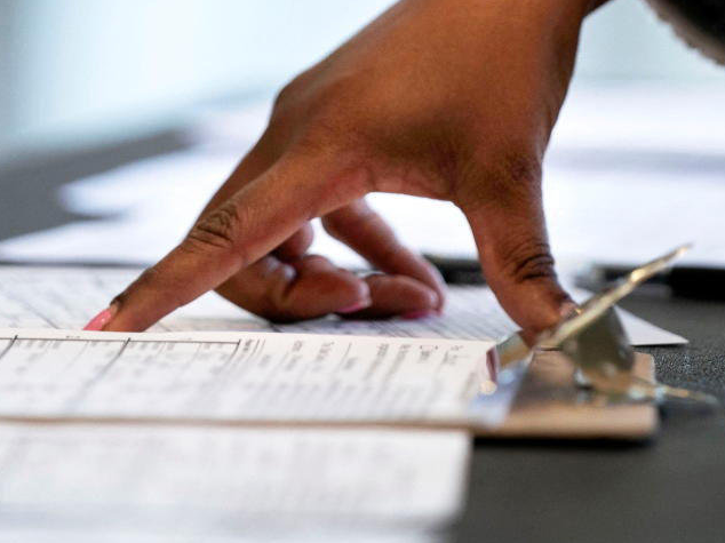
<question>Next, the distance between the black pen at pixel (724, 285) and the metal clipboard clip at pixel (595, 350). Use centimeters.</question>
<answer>~17.2cm</answer>
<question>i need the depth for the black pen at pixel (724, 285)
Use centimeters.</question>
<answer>~69.0cm</answer>
